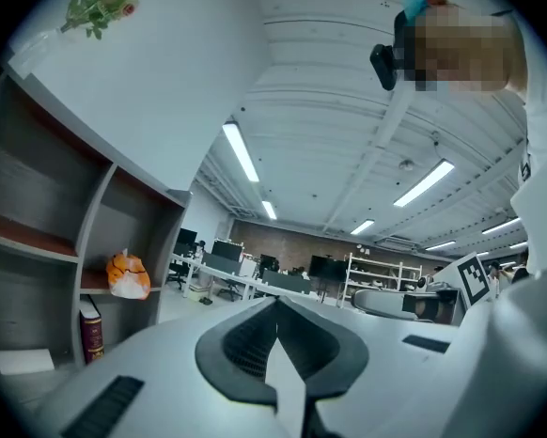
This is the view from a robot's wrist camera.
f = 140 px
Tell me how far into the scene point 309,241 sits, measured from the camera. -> Around 4778 millimetres.
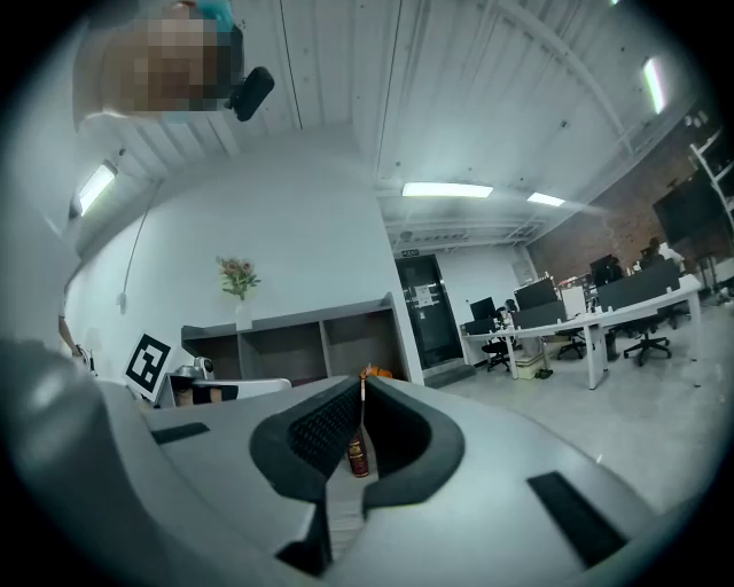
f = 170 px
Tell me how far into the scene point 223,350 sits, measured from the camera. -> Around 625 millimetres.
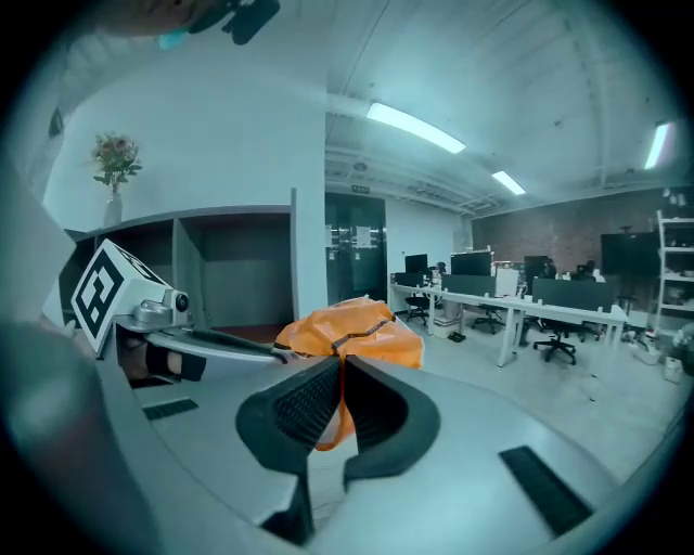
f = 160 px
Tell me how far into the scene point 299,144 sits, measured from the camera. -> Around 436 millimetres.
